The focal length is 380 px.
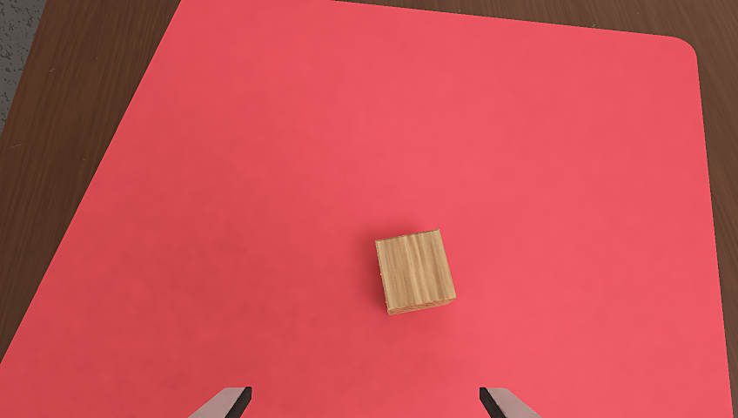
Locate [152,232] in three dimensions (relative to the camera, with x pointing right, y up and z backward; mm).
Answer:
(-117, -13, -203)

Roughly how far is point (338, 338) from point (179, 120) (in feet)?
0.524

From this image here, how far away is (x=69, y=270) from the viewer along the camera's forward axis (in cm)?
19.8

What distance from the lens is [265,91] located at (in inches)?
9.09

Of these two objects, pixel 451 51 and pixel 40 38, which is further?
pixel 40 38

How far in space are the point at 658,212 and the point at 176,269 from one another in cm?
24.8

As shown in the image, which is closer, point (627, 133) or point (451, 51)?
point (627, 133)

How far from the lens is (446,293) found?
15.4 centimetres

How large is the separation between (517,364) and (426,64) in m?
0.173

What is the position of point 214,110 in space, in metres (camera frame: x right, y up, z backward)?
(-0.094, 0.060, -0.228)

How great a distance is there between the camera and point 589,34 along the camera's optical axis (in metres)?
0.231

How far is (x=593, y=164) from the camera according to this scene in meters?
0.201

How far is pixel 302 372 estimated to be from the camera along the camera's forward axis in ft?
0.572

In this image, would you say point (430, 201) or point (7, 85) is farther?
point (7, 85)

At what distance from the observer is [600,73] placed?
0.221 m

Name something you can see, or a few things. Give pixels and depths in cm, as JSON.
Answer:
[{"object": "block", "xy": [414, 272], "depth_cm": 15.8}]

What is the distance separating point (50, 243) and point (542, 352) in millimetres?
260

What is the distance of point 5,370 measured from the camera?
18.2cm
